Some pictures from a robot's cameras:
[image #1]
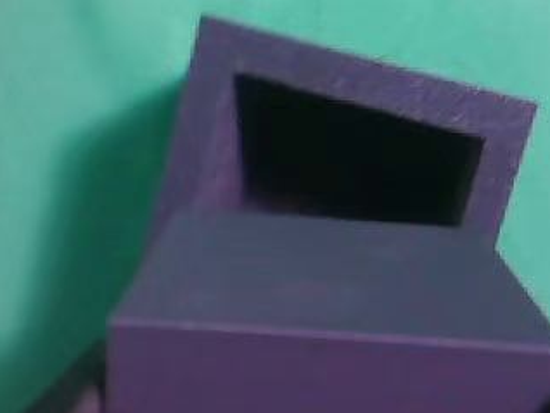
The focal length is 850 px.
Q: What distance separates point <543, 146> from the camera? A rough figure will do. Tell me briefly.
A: Around 0.26 meters.
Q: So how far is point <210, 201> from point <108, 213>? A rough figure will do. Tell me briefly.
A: It comes to 0.09 meters.
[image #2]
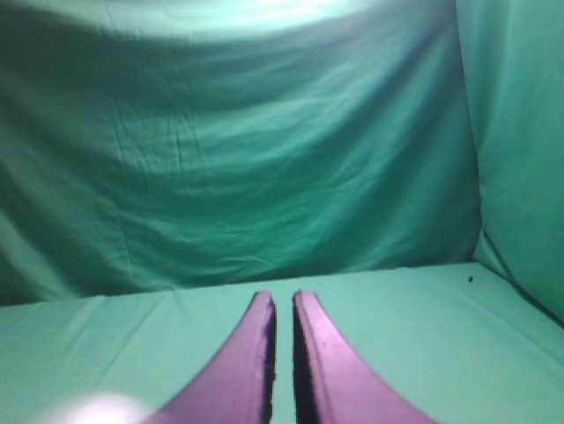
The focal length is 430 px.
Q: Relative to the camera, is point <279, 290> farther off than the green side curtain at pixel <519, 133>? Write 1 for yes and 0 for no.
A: 1
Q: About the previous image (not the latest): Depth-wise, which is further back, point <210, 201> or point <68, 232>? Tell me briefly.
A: Point <68, 232>.
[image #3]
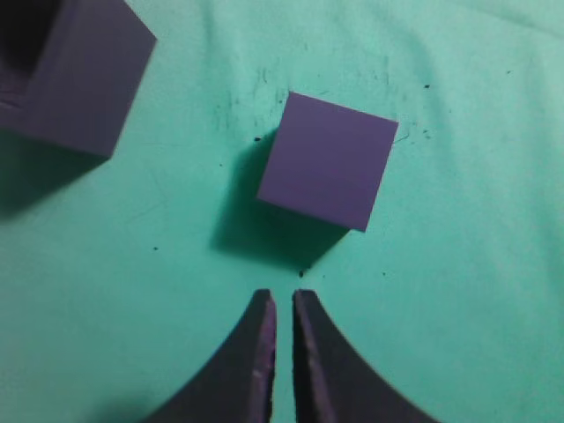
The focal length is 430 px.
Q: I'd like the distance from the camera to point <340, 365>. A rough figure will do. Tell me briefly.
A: 0.08 meters.
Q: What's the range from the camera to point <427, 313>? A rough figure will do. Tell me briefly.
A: I'd say 0.25 meters.
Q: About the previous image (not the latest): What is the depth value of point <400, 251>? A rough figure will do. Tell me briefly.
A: Roughly 0.65 meters.
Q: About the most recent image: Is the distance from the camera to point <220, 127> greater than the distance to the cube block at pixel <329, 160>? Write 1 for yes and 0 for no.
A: 1
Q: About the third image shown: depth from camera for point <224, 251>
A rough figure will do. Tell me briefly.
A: Looks like 0.26 meters.
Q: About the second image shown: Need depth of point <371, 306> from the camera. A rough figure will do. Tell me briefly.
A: 0.57 meters from the camera.
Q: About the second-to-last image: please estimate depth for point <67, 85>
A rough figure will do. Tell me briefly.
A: About 0.65 meters from the camera.
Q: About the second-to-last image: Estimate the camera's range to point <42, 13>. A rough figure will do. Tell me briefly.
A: About 0.62 meters.
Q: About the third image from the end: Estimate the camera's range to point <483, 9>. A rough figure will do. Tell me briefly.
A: That's 0.26 meters.
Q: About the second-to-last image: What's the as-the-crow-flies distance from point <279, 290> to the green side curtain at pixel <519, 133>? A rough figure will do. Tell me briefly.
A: I get 0.39 meters.
